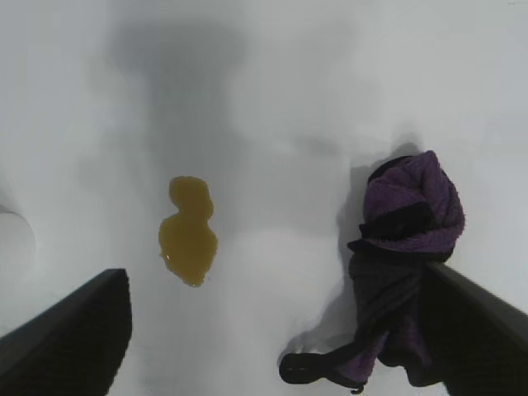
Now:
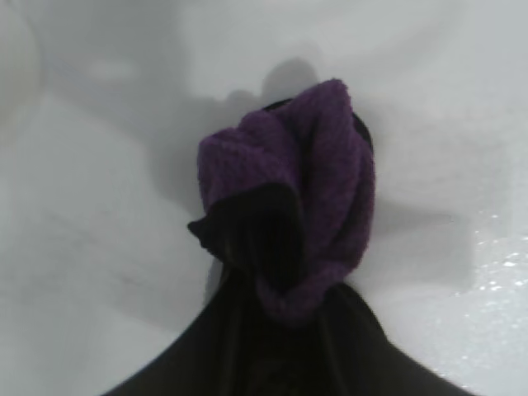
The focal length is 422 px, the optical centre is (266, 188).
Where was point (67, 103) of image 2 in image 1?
[39, 249]
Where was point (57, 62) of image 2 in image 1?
[32, 233]
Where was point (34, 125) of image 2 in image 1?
[30, 263]
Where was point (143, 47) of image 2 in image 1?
[60, 216]
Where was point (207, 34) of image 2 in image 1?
[81, 202]
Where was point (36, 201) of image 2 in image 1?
[40, 295]
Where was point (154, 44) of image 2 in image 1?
[63, 213]
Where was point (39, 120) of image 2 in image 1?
[32, 260]
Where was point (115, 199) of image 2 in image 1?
[68, 283]
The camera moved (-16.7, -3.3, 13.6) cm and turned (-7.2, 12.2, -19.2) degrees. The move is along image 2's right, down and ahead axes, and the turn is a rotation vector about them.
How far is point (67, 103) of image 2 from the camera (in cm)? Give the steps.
In image 1: (39, 249)
Lens distortion: small
Corrected for the turn = (39, 249) rotated by (7.2, -12.2, 19.2) degrees = (-93, 95)
Parallax in x = -93 - 67 = -160 px
Pixels from centre = -93 - 266 = -359 px
Depth = (focal length × move right - pixels from centre × move ahead) / parallax = (422 × (-16.7) - (-359) × 13.6) / (-160) = (-7047.4 - (-4882.4)) / (-160) = -2165 / (-160) = 13.5 cm
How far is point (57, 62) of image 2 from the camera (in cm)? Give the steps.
In image 1: (32, 233)
Lens distortion: small
Corrected for the turn = (32, 233) rotated by (7.2, -12.2, 19.2) degrees = (-97, 74)
Parallax in x = -97 - 57 = -154 px
Pixels from centre = -97 - 266 = -363 px
Depth = (focal length × move right - pixels from centre × move ahead) / parallax = (422 × (-16.7) - (-363) × 13.6) / (-154) = (-7047.4 - (-4936.8)) / (-154) = -2110.6 / (-154) = 13.7 cm
